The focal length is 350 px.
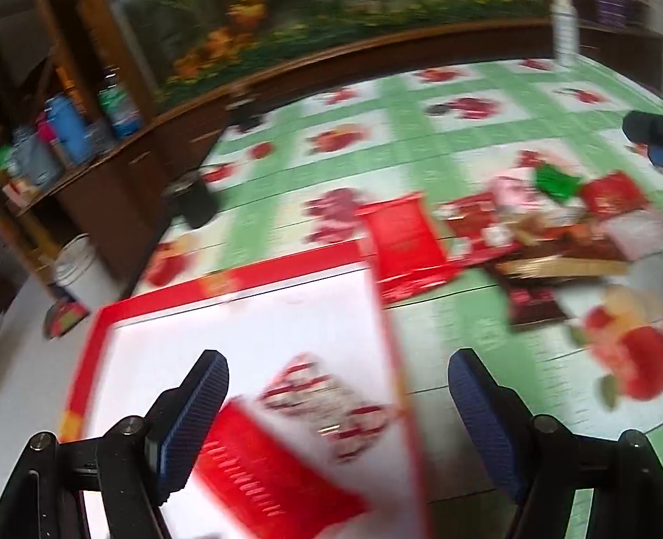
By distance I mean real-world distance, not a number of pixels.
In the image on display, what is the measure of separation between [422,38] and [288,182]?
1.05 meters

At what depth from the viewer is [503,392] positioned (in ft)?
0.27

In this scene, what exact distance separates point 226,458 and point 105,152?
1.56 metres

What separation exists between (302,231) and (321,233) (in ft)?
0.07

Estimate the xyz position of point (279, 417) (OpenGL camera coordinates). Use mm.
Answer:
(-32, -90, -197)

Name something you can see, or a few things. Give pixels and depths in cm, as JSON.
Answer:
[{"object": "black cup", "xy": [197, 201], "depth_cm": 39.3}, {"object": "red-and-white patterned packet", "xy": [326, 398], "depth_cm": 19.0}, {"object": "red-rimmed white tray", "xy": [241, 279], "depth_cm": 27.2}, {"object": "white bottle", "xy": [563, 25], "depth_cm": 43.3}, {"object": "large red packet", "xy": [275, 489], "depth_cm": 15.3}]

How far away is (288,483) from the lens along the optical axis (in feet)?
0.51

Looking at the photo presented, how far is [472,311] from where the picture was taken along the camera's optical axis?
0.721ft

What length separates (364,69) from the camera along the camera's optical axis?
1.15 m

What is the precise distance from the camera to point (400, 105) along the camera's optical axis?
0.50 m

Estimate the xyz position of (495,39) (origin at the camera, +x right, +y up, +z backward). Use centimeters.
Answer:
(63.3, 88.8, -102.2)

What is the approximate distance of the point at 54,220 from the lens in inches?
61.75

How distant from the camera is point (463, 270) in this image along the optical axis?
244 millimetres

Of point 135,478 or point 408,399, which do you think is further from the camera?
point 408,399

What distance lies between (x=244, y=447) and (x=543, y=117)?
493 mm

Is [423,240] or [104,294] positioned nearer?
[423,240]

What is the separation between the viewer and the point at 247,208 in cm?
40.4

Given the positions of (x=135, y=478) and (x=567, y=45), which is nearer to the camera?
(x=135, y=478)
